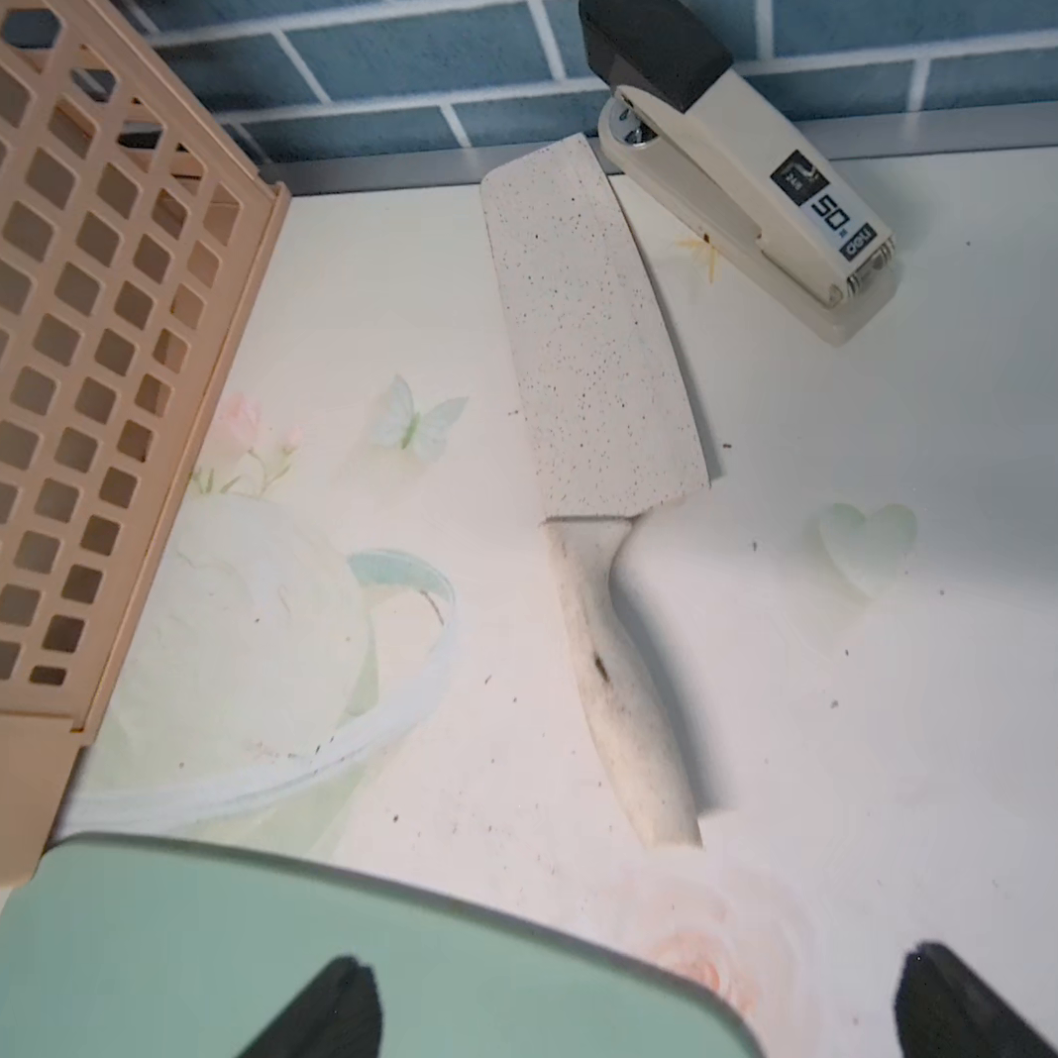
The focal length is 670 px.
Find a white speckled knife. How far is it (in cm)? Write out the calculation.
Pixel: (601, 382)
Opposite edges: (544, 507), (707, 476)
Size in pixels = sqrt((707 - 544)^2 + (507 - 476)^2) = 166 px
Physical size ≈ 6.8 cm
Depth = focal length * physical size / size in pixels = 670 * 6.8 / 166 = 27.4 cm
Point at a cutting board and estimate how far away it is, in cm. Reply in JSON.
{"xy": [555, 1055], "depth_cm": 23.2}
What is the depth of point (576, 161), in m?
0.309
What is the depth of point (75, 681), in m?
0.289
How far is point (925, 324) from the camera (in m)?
0.258
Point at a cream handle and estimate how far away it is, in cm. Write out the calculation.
Pixel: (627, 720)
Opposite edges: (584, 519), (657, 845)
Size in pixels = sqrt((657 - 584)^2 + (845 - 519)^2) = 334 px
Physical size ≈ 11.8 cm
Depth = focal length * physical size / size in pixels = 670 * 11.8 / 334 = 23.7 cm
